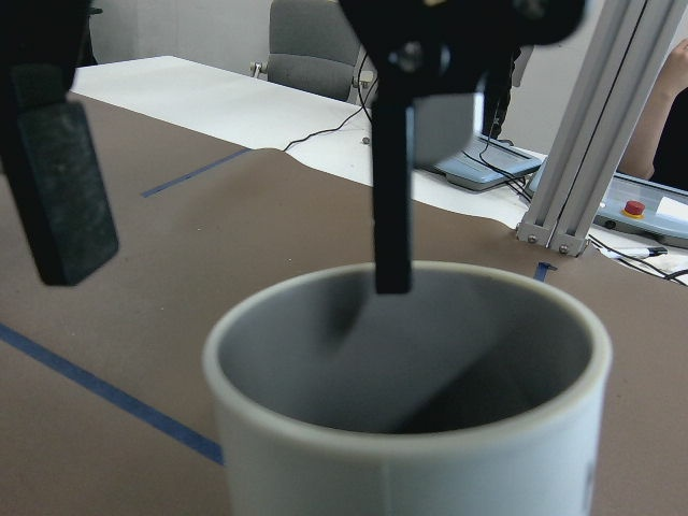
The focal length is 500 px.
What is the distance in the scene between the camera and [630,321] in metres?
0.447

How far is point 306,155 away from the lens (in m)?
0.968

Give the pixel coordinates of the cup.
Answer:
(409,430)

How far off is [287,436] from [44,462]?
244 mm

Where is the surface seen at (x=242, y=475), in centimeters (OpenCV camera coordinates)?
(-2.0, 4.3, 9.8)

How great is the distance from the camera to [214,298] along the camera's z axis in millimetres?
399

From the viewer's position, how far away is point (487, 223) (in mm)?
569

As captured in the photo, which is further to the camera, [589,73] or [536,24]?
[589,73]

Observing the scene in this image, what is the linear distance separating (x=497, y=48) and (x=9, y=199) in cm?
52.7

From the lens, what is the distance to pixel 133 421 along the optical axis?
29.0cm

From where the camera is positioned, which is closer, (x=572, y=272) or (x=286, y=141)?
(x=572, y=272)

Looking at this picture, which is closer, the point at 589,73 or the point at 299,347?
the point at 299,347

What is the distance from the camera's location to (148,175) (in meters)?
0.573

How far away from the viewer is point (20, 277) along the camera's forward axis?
0.388 meters

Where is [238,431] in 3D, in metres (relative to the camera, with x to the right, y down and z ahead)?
(-0.020, 0.033, 0.094)

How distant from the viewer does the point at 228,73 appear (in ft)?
4.682

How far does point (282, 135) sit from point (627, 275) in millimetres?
735
